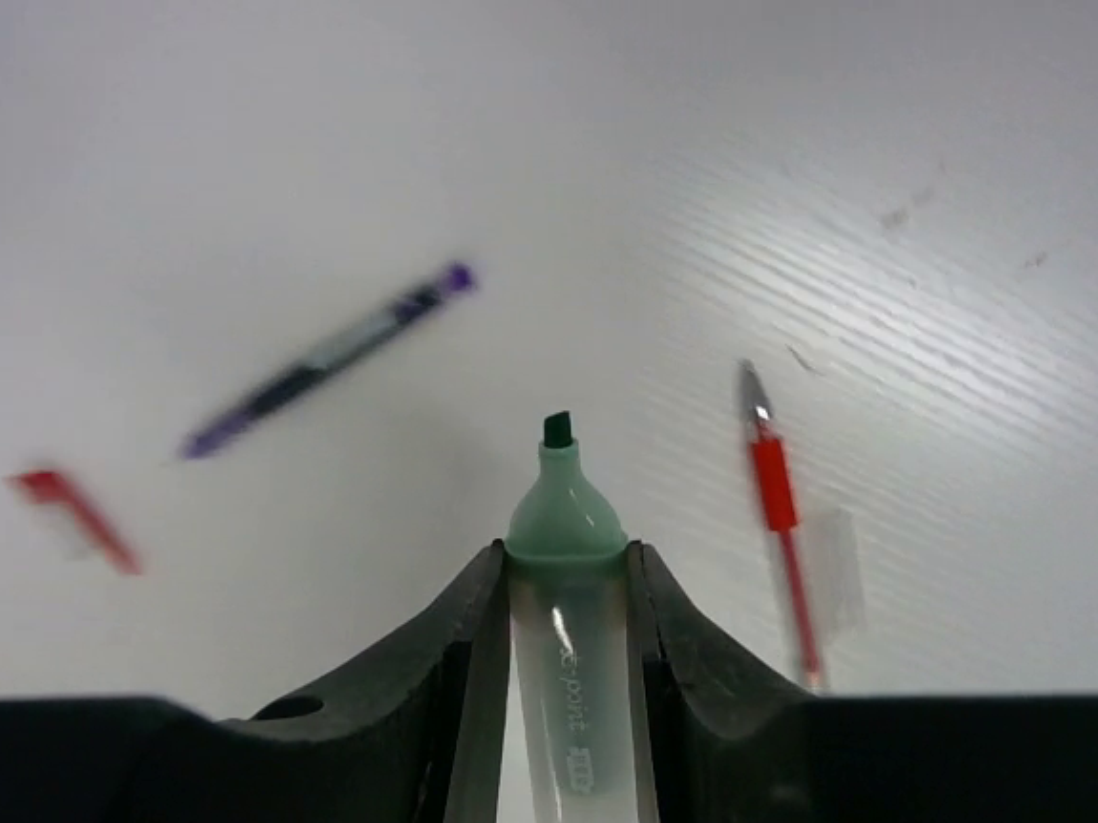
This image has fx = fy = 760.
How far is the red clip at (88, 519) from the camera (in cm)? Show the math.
Actual size ≈ 4.7 cm
Edge pixels: (27, 472), (134, 555)
Apparent size = √((134 − 27)² + (555 − 472)²) = 135 px
Distance from the camera = focal length × actual size / apparent size = 760 × 4.7 / 135 = 26.5 cm
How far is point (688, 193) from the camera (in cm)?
23.1
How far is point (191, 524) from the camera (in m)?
0.261
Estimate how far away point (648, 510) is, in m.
0.247
